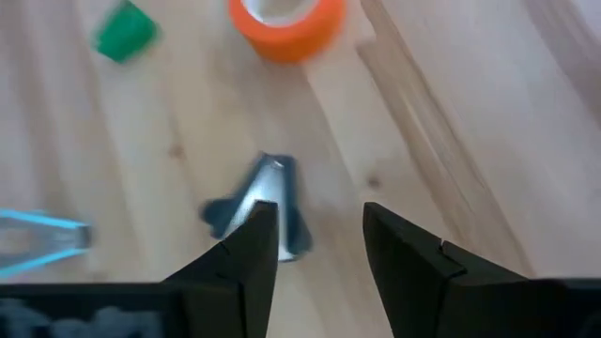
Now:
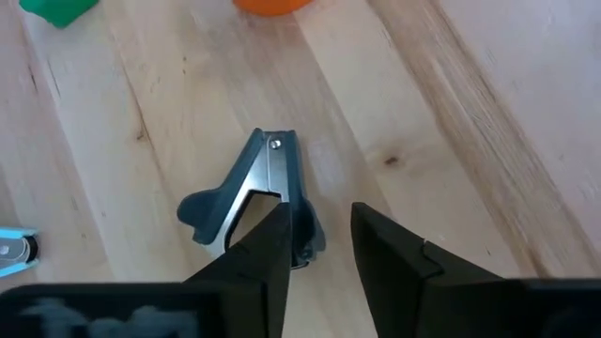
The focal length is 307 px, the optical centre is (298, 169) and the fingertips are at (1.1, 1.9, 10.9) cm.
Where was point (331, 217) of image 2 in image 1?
[320, 224]
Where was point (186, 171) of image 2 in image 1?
[211, 181]
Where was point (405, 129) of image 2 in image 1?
[385, 158]
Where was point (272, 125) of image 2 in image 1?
[277, 150]
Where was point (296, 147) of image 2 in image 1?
[291, 168]
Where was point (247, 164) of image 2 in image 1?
[251, 179]
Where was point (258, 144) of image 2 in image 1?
[261, 163]
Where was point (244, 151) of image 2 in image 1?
[251, 169]
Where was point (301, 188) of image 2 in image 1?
[297, 200]
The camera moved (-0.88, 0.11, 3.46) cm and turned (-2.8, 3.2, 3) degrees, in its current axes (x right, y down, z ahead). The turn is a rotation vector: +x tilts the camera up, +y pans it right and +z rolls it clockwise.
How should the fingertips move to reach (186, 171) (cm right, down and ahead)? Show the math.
Match in image 1: (211, 181)
Lens distortion: small
Without the rotation = (211, 181) rotated by (2.8, -3.2, -3) degrees = (193, 171)
Shift in x = 193 - 186 = 7 px, too small to triangulate
Depth ~ 14.7 cm
Right of the camera = (x - centre x) * depth / focal length = (186 - 298) * 14.7 / 307 = -5.4 cm
Down from the camera = (y - centre y) * depth / focal length = (171 - 169) * 14.7 / 307 = 0.1 cm
Offset = (right, down, depth) - fingertips = (-5.4, 0.1, 14.7) - (1.1, 1.9, 10.9) = (-6.5, -1.8, 3.8) cm
Between the fingers? no
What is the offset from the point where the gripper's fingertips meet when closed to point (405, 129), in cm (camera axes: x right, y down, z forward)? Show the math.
Match in image 1: (385, 158)
Lens distortion: small
Without the rotation = (385, 158) rotated by (2.8, -3.2, -3) degrees = (366, 139)
Shift in x = 366 - 405 = -39 px
Pixels from centre = 366 - 298 = 68 px
Depth = (focal length * move right - pixels from centre * move ahead) / shift = (307 * (-0.88) - 68 * 3.46) / (-39) = (-270.16 - 235.28) / (-39) = -505.44 / (-39) = 13.0 cm
Right of the camera = (x - centre x) * depth / focal length = (405 - 298) * 13.0 / 307 = 4.5 cm
Down from the camera = (y - centre y) * depth / focal length = (129 - 169) * 13.0 / 307 = -1.7 cm
Offset = (right, down, depth) - fingertips = (4.5, -1.7, 13.0) - (1.1, 1.9, 10.9) = (3.4, -3.6, 2.1) cm
Between the fingers? no
